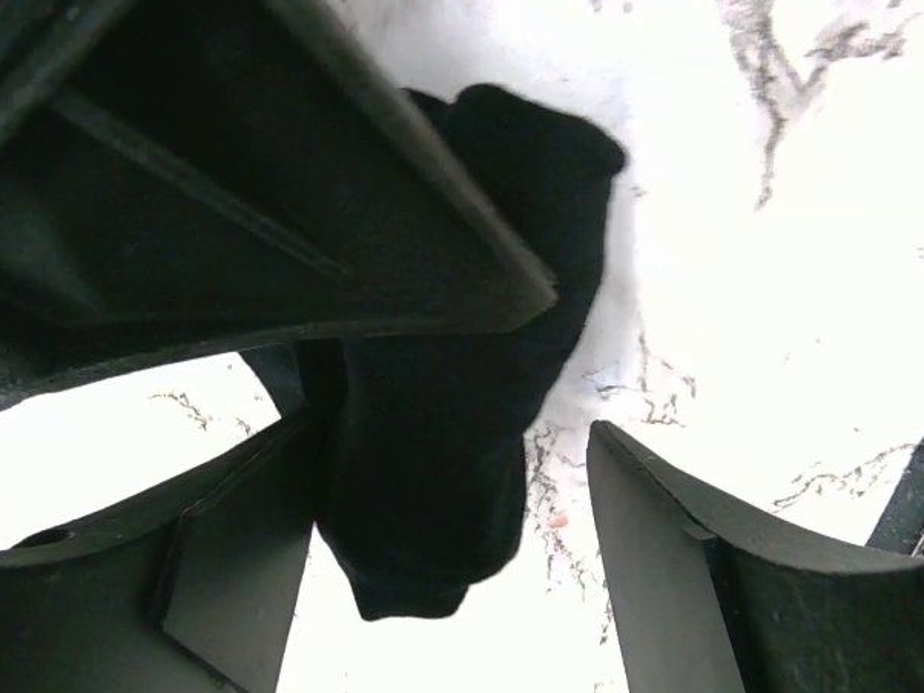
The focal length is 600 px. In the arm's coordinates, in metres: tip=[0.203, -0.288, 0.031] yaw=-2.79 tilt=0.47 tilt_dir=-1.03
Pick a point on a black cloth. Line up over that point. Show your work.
Black cloth: at (421, 513)
Where the gripper would land: (449, 435)
Offset right in the picture ≈ -0.001 m
Offset up in the picture ≈ 0.004 m
Picture right, in the arm's axes = (cos(yaw), sin(yaw)) = (cos(-2.79), sin(-2.79)) = (-0.939, -0.344)
Picture up, in the arm's axes = (-sin(yaw), cos(yaw)) = (0.344, -0.939)
Move = offset right · picture right + offset up · picture up = -0.001 · (-0.939, -0.344) + 0.004 · (0.344, -0.939) = (0.002, -0.003) m
New position = tip + move = (0.203, -0.288) + (0.002, -0.003) = (0.205, -0.291) m
Length of the move = √(0.002² + (-0.003)²) = 0.004 m
Lined up to begin with (within 0.02 m)? 0.004 < 0.02, so yes
